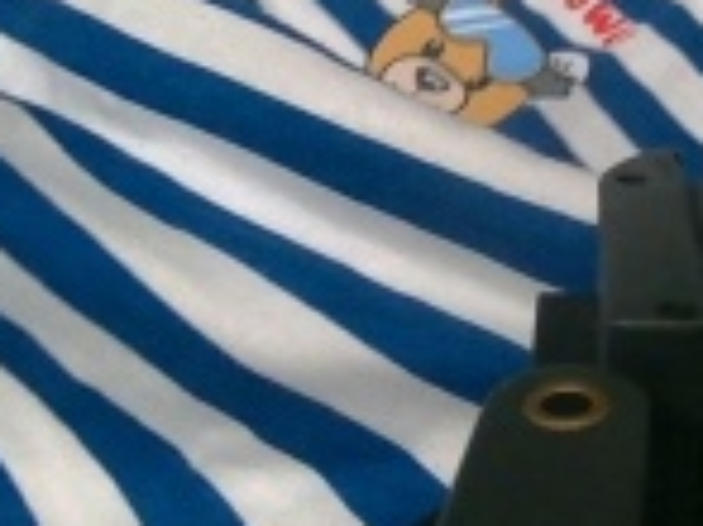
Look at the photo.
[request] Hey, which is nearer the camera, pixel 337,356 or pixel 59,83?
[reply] pixel 337,356
